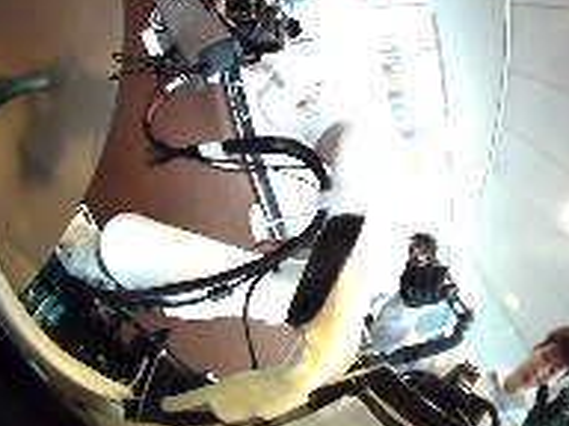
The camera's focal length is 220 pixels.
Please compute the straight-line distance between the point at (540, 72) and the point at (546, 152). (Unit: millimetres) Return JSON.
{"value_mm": 677}
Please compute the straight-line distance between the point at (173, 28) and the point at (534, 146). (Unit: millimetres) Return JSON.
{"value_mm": 2346}
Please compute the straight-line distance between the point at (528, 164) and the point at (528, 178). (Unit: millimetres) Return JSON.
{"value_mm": 146}
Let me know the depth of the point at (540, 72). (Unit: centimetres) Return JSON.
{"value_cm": 71.5}
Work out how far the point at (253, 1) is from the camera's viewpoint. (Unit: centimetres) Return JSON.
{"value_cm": 18.6}
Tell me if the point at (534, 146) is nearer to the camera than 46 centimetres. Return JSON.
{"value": false}
